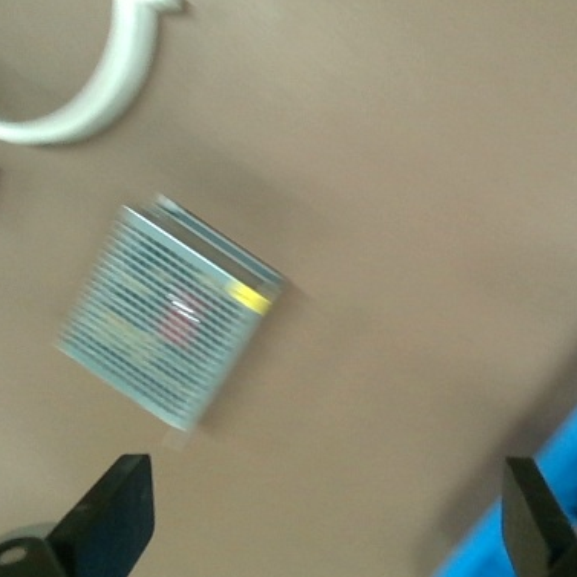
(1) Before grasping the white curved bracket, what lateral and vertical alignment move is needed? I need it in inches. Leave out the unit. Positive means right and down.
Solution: [-5.5, -6.3]
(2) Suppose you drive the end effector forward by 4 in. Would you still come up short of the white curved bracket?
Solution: yes
